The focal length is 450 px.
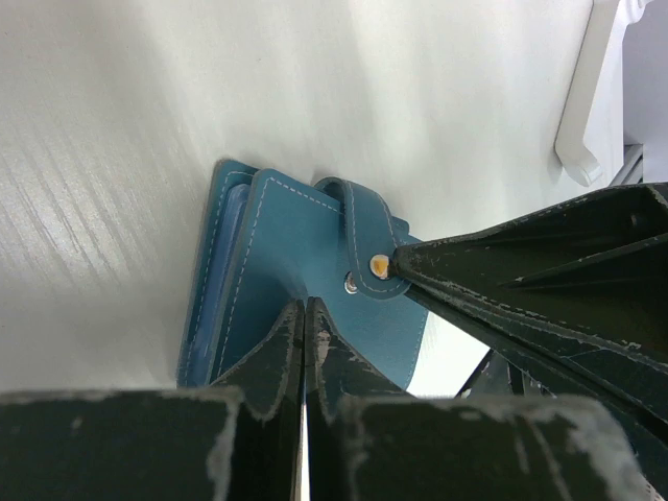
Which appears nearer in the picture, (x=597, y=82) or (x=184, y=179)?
(x=184, y=179)

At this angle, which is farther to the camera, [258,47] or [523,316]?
[258,47]

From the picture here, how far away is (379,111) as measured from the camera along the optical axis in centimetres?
19.6

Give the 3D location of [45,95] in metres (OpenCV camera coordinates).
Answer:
(-0.070, -0.037, 0.104)

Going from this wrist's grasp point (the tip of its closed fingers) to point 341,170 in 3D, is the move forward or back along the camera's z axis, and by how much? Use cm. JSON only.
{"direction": "forward", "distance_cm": 3.4}

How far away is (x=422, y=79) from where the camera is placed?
0.714 feet

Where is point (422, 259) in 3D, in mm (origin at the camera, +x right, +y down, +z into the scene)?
(29, 3, 151)

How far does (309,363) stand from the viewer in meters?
0.090

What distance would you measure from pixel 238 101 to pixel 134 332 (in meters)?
0.078

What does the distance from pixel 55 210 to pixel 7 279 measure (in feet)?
0.064

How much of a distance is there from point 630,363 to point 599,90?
321mm

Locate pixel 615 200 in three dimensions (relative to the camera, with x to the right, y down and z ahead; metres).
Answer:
(0.087, -0.015, 0.144)

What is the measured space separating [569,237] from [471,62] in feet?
0.459

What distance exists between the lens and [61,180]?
0.109 meters

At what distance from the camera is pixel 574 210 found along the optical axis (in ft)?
0.481

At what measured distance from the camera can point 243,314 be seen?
5.29 inches

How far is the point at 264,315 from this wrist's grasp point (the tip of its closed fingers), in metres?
0.015

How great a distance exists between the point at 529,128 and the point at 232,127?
243 millimetres

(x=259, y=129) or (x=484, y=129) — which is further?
(x=484, y=129)

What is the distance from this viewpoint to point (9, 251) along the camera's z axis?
0.102 metres

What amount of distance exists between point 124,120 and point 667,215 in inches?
6.06

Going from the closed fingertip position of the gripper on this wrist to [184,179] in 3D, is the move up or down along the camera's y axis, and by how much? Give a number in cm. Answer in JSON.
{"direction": "up", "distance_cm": 4.1}

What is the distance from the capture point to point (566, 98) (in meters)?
0.361

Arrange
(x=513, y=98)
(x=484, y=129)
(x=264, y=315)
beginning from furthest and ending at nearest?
(x=513, y=98), (x=484, y=129), (x=264, y=315)

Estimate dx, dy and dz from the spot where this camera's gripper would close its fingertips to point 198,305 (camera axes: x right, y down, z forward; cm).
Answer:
(-3.2, -0.2, -1.0)

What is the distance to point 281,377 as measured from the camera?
0.271ft

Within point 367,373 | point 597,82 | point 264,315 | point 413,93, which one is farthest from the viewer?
point 597,82
